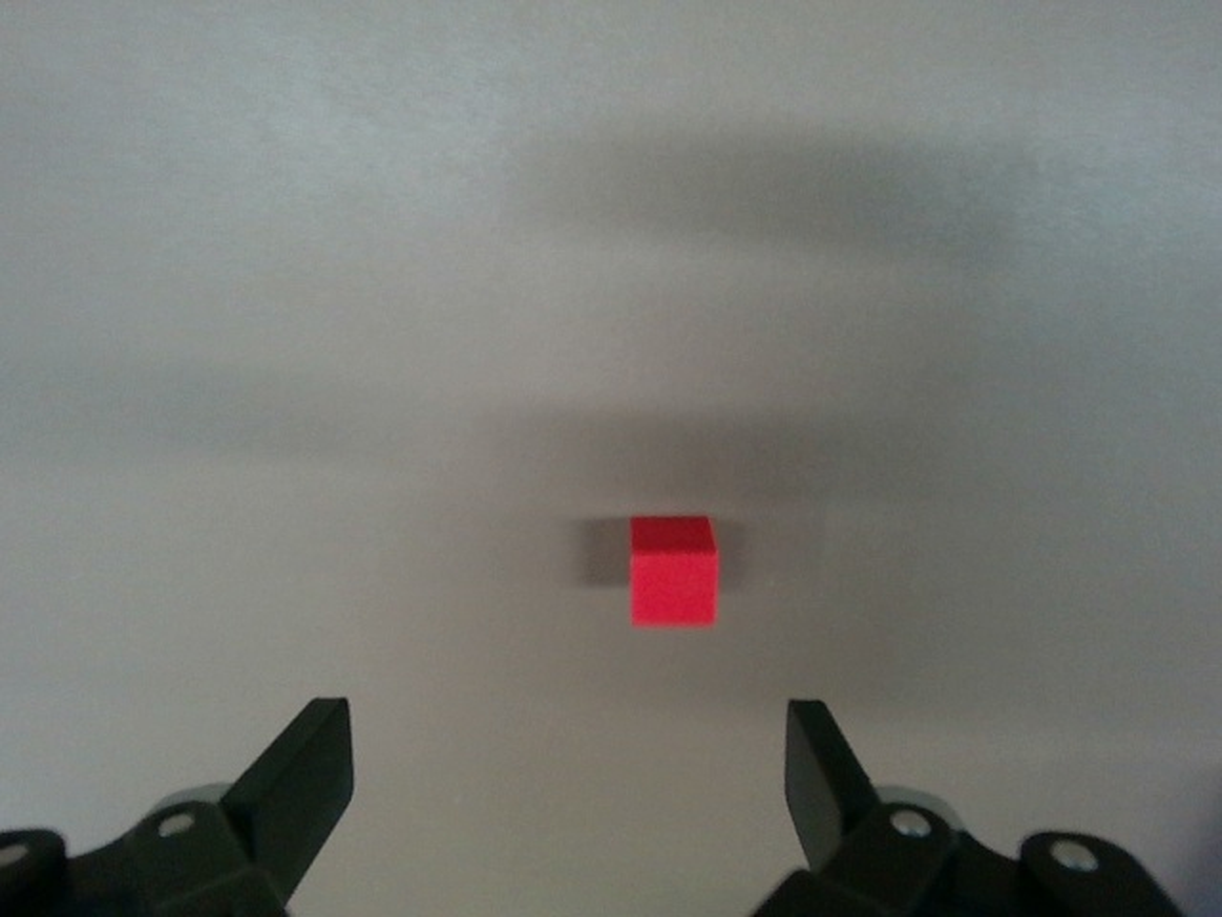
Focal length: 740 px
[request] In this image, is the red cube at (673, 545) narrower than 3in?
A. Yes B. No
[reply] A
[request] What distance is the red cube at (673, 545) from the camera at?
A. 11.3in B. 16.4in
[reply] A
